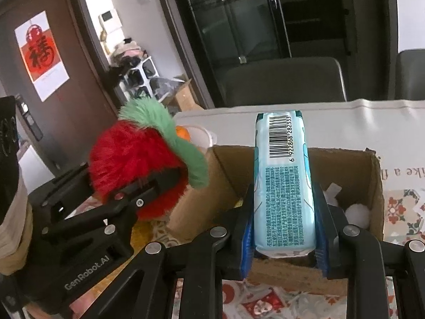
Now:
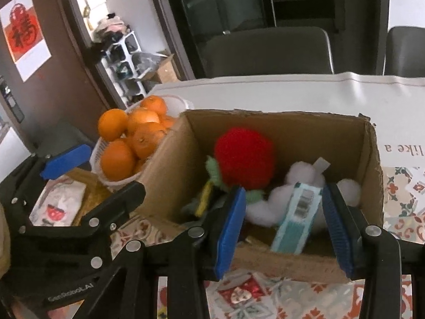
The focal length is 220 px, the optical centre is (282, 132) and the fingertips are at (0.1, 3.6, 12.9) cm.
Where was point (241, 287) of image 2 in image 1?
[263, 300]
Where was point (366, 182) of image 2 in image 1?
[374, 206]
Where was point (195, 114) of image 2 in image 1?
[221, 149]
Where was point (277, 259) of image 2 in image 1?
[295, 272]
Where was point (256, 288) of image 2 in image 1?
[276, 301]
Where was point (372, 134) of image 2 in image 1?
[377, 166]
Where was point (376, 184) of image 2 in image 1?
[379, 209]
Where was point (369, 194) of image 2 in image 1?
[375, 217]
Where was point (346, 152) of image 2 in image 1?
[356, 180]
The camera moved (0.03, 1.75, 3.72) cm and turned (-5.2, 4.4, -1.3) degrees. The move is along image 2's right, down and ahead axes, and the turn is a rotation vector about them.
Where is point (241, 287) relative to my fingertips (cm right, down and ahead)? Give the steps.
In image 1: (263, 300)
Lens distortion: too large to triangulate
Depth ≈ 22.2 cm
Right of the camera ≈ -5.2 cm
Down from the camera ≈ 19.3 cm
Offset = (right, down, depth) − fingertips = (-5.2, 19.3, 22.2) − (0.1, 3.6, 12.9) = (-5.3, 15.7, 9.3) cm
Is that point where the fingertips would close? no
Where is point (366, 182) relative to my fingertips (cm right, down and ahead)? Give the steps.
In image 1: (374, 206)
Lens distortion: too large to triangulate
Depth ≈ 21.4 cm
Right of the camera ≈ 8.7 cm
Down from the camera ≈ 5.2 cm
Offset = (right, down, depth) − fingertips = (8.7, 5.2, 21.4) − (0.1, 3.6, 12.9) = (8.6, 1.6, 8.5) cm
Is that point where the fingertips would close? no
